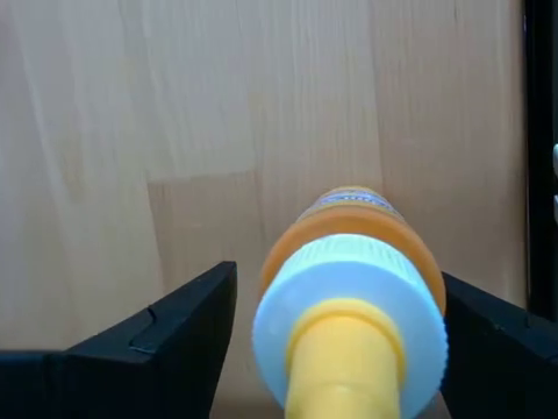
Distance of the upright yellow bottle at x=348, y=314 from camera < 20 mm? no
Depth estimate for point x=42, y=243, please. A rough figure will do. around 171 mm
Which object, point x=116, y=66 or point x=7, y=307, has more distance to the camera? point x=7, y=307
